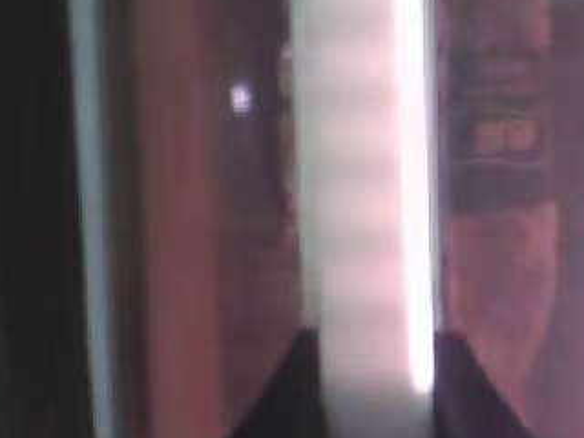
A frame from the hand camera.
viewer distance to pixel (340, 336) - 3.8 inches.
pixel (331, 400) → pixel (475, 426) length - 0.6 inches.
pixel (418, 409) z-depth - 3.8 inches.
pixel (331, 400) depth estimate - 3.9 inches.
Distance (pixel (396, 128), pixel (371, 72)) - 0.3 inches.
pixel (278, 415)–pixel (340, 336) distance - 0.4 inches.
camera range to pixel (278, 415) - 3.7 inches.
